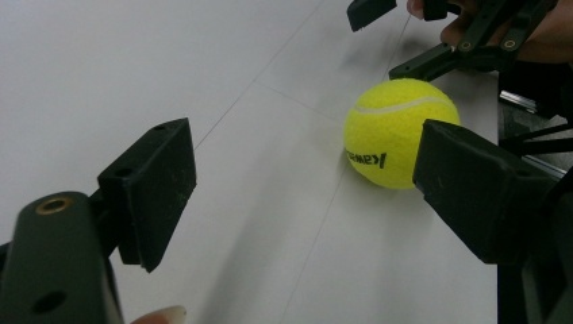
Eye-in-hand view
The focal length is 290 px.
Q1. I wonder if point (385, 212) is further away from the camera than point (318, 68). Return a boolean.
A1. false

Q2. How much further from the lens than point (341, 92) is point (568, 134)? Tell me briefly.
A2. Approximately 0.994 m.

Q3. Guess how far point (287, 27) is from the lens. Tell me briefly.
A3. I'd estimate 0.282 m.

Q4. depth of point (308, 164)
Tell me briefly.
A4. Close to 0.198 m.

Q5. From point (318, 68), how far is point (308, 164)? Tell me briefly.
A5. Around 0.103 m, point to point.

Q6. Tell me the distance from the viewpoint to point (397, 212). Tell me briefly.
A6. Looks like 0.191 m.

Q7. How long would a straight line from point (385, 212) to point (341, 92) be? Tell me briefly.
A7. I'd say 0.108 m.

